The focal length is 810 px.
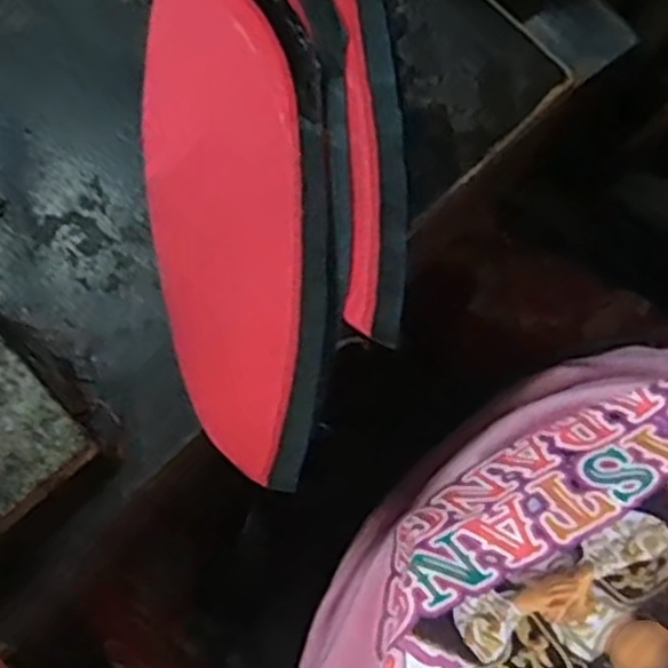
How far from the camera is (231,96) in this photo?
32.0 cm

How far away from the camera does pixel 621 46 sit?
828 millimetres

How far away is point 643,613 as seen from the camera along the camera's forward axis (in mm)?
254

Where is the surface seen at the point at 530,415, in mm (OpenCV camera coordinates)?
(91, 38, 380)

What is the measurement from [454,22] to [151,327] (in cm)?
18.2

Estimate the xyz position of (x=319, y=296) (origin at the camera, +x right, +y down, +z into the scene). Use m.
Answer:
(-0.006, -0.014, 0.307)

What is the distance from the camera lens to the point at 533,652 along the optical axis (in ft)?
0.893

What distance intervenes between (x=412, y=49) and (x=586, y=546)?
8.25 inches

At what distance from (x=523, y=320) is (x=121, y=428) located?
0.316m

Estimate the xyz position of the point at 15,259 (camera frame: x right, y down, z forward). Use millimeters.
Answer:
(-128, -30, 317)

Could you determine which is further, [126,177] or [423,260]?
[423,260]

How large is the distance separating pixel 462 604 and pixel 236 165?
0.185m

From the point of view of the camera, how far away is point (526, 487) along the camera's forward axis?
12.93 inches

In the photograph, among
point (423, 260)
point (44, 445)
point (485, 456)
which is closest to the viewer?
point (44, 445)

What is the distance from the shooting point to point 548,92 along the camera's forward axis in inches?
13.38

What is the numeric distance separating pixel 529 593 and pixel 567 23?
2.297 ft

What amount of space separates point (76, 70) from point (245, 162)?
0.089 m

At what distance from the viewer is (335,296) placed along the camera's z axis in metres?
0.309

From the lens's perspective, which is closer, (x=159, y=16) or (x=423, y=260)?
(x=159, y=16)

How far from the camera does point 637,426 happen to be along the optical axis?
0.343 meters

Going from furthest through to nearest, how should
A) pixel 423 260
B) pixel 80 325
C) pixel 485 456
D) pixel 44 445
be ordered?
pixel 423 260
pixel 485 456
pixel 80 325
pixel 44 445

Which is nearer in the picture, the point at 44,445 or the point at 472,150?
the point at 44,445

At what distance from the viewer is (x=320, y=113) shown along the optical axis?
323mm
